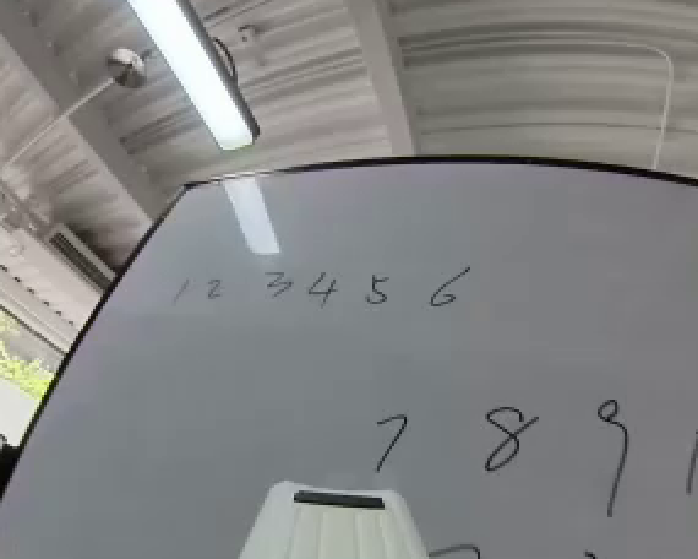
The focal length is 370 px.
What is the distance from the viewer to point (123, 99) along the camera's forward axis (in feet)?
6.091

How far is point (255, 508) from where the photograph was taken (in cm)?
26.2

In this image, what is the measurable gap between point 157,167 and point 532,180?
7.462 feet

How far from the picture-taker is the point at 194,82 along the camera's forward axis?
1.349 metres

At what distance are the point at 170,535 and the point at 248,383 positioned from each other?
16.7 cm

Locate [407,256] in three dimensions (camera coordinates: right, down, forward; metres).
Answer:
(0.068, -0.028, 0.435)

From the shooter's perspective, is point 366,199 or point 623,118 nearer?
point 366,199

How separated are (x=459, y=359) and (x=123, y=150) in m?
2.450

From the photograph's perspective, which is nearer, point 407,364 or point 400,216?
point 407,364

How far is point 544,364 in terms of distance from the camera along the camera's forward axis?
30.4 centimetres

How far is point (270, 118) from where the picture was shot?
1.859 metres

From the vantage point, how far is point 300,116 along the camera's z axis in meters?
1.820

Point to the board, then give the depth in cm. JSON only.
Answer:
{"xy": [285, 393], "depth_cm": 33.9}

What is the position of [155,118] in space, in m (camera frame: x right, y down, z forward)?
(-1.040, -0.932, 1.931)

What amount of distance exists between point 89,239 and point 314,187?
9.754 ft

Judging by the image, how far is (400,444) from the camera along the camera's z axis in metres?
0.279

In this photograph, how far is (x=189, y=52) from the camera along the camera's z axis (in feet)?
4.167

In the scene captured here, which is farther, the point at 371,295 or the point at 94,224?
the point at 94,224
